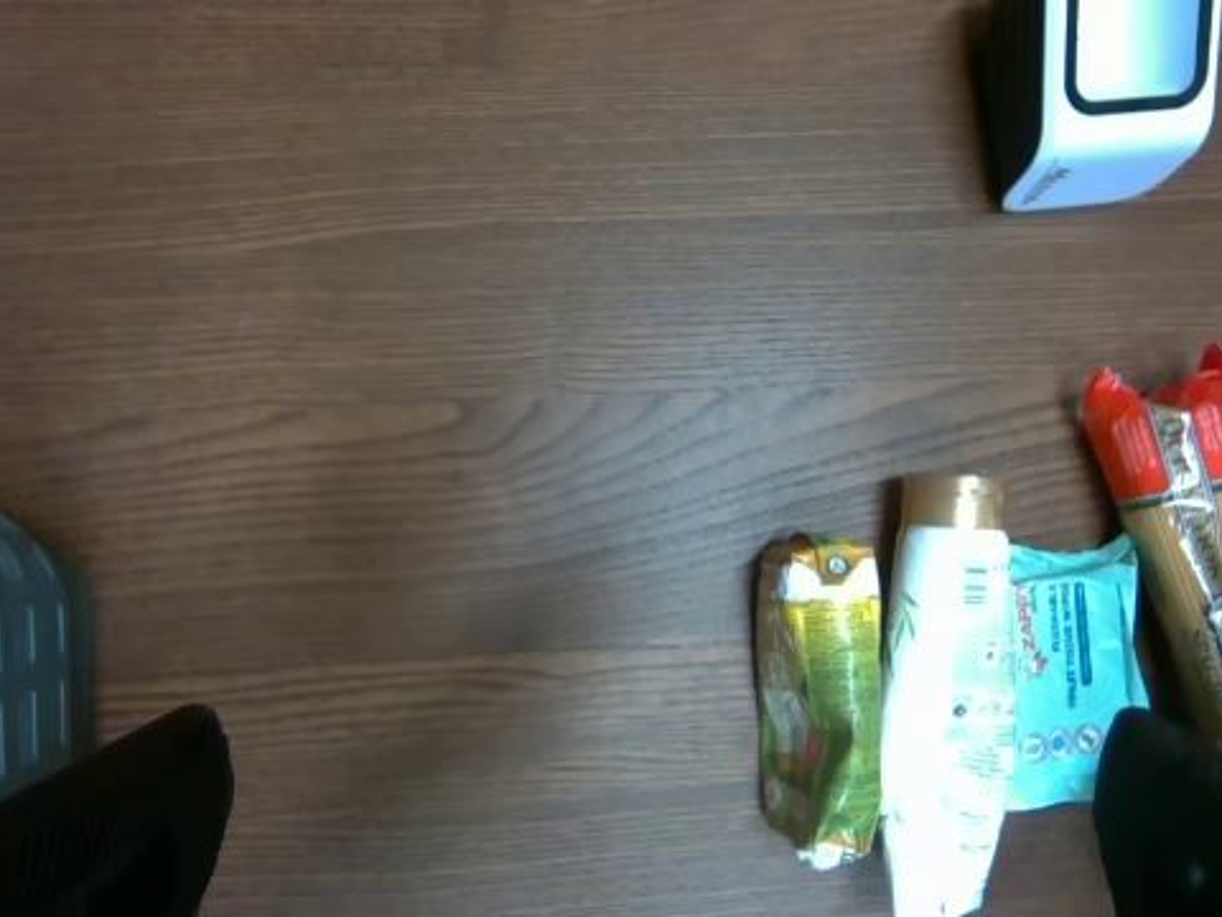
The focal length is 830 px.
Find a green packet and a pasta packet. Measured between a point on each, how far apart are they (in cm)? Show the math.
Green packet: pixel (818, 574), depth ~ 36.1 cm
Pasta packet: pixel (1174, 444), depth ~ 40.3 cm
Offset across the image ~ 19.3 cm
Depth offset = 40.3 - 36.1 = 4.2 cm
Distance = sqrt(offset across the image**2 + depth offset**2) = sqrt(19.3**2 + 4.2**2) = 19.8 cm
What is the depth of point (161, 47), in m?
0.407
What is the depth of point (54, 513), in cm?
38.2
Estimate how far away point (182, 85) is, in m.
0.406
